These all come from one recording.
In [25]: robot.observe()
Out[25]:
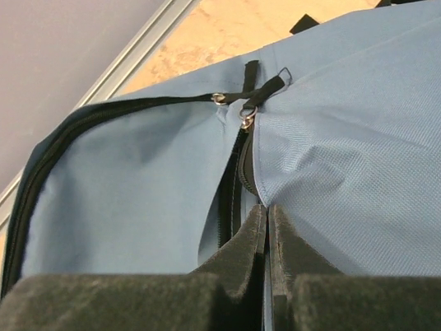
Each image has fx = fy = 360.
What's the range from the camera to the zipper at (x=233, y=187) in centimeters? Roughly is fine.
24
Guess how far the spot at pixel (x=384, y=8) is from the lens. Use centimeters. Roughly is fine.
25
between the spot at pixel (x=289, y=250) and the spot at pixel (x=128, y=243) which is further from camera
spot at pixel (x=128, y=243)
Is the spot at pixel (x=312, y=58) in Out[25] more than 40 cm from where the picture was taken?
No
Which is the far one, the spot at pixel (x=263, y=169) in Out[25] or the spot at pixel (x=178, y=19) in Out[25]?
spot at pixel (x=178, y=19) in Out[25]
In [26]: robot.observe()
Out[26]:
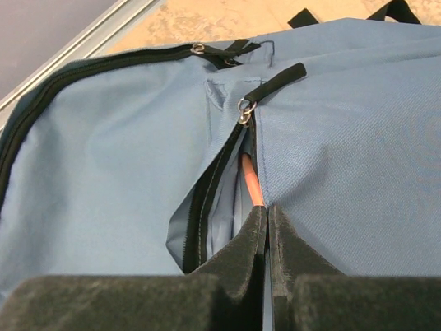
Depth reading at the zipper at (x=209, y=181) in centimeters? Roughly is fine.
25
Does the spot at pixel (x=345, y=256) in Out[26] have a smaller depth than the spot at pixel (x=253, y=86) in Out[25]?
Yes
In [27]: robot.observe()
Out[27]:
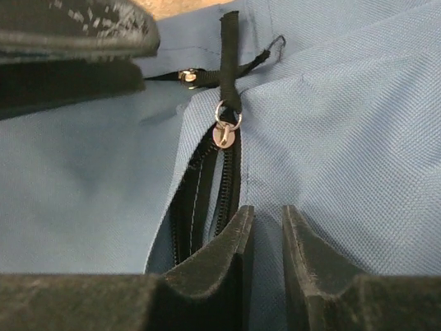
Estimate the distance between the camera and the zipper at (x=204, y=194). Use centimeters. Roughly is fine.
16
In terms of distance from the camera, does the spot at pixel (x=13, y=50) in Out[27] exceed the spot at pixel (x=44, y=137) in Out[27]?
No
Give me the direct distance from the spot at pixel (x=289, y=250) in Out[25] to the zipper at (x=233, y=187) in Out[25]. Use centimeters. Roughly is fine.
14
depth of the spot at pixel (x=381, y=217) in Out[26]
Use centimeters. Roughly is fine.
20
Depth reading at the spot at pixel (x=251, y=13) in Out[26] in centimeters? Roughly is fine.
40
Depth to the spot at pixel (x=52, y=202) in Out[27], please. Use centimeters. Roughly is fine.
21
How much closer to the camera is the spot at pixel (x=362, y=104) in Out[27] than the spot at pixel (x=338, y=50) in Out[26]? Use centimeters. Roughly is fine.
13
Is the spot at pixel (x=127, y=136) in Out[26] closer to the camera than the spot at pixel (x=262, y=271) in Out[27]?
No
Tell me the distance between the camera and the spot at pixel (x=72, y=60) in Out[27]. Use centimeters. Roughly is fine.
17
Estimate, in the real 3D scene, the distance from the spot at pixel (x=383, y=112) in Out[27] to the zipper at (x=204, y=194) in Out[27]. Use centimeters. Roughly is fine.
8
